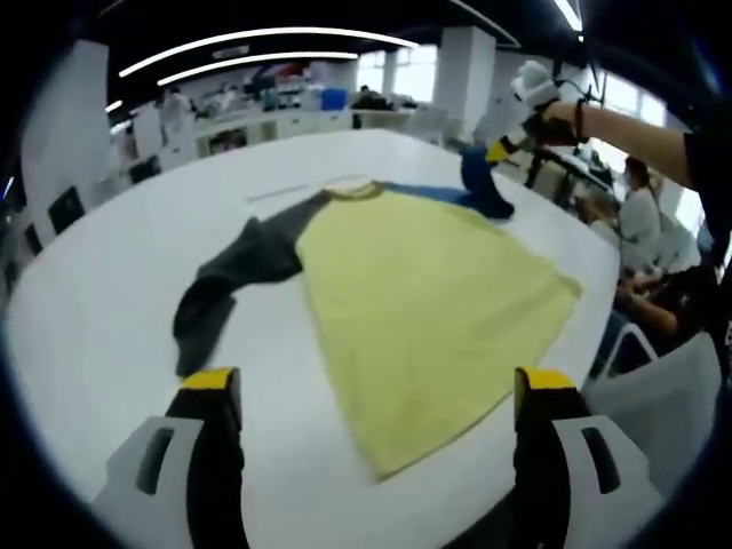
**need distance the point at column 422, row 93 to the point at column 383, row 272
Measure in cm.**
552.8 cm.

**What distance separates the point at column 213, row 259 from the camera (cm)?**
28.5 cm.

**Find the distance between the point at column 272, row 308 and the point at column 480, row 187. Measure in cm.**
40.6 cm.

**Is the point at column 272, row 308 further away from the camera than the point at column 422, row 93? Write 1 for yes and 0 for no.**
0

